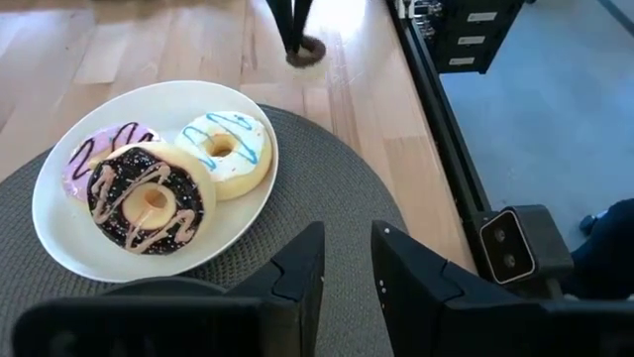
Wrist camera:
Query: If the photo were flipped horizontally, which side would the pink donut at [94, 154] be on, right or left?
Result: right
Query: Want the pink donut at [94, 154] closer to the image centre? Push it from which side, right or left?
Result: left
